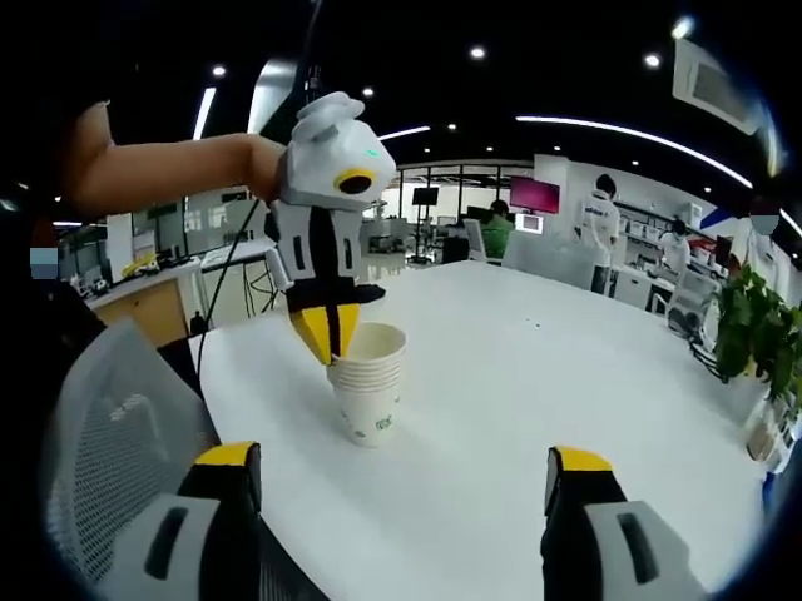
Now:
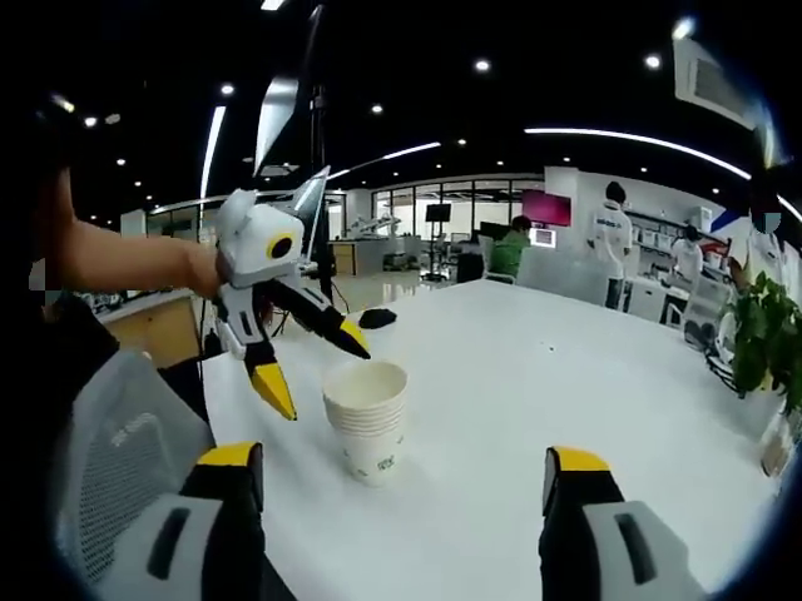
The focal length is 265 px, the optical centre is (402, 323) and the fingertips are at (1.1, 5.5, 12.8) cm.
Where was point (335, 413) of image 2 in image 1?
[336, 370]
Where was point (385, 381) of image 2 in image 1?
[385, 338]
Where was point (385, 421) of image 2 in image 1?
[385, 376]
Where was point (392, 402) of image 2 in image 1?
[392, 358]
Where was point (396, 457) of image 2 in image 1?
[393, 417]
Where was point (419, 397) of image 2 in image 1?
[411, 365]
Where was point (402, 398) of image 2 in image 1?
[401, 356]
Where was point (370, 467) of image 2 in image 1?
[368, 427]
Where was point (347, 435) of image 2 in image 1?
[347, 391]
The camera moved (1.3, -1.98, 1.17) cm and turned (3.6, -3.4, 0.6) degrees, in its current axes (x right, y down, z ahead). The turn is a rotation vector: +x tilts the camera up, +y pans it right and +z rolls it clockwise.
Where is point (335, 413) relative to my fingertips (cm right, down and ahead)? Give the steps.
In image 1: (336, 370)
Lens distortion: too large to triangulate
Depth by eye ≈ 19.8 cm
Right of the camera ≈ -5.3 cm
Down from the camera ≈ 7.2 cm
Offset = (right, down, depth) − fingertips = (-5.3, 7.2, 19.8) − (1.1, 5.5, 12.8) = (-6.4, 1.7, 7.0) cm
Would the fingertips close on that exact spot? no
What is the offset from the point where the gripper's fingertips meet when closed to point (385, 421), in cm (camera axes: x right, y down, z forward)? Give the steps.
In image 1: (385, 376)
Lens distortion: too large to triangulate
Depth by eye ≈ 19.9 cm
Right of the camera ≈ -1.3 cm
Down from the camera ≈ 7.7 cm
Offset = (right, down, depth) − fingertips = (-1.3, 7.7, 19.9) − (1.1, 5.5, 12.8) = (-2.4, 2.2, 7.1) cm
Would the fingertips close on that exact spot? no
